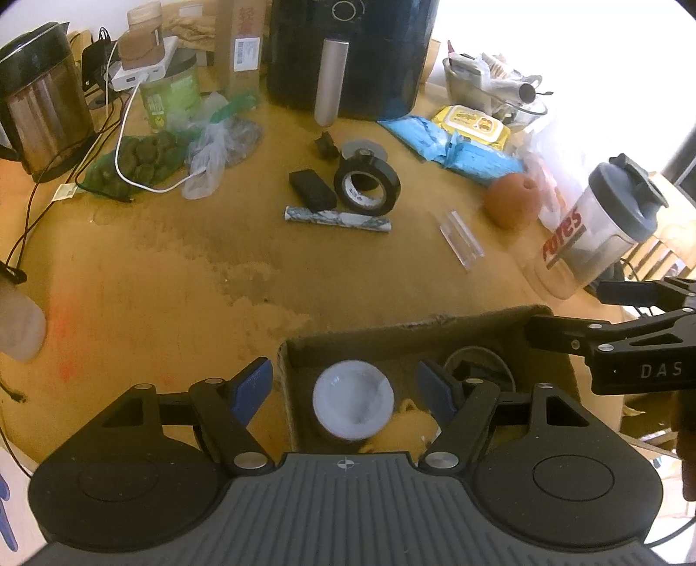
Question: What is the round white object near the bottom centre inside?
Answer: An open cardboard box

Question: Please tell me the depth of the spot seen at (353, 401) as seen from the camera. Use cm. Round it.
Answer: About 20 cm from the camera.

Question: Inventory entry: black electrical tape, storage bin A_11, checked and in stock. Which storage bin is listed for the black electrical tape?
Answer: The black electrical tape is listed in storage bin A_11.

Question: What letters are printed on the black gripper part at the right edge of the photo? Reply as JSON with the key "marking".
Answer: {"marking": "DAS"}

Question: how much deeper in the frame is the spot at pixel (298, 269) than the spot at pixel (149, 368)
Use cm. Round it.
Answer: Approximately 7 cm.

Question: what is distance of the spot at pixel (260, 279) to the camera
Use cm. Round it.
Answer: 31 cm.

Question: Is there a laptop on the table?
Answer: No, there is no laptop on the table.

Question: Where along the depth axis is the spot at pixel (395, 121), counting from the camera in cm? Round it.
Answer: Somewhere near 46 cm.

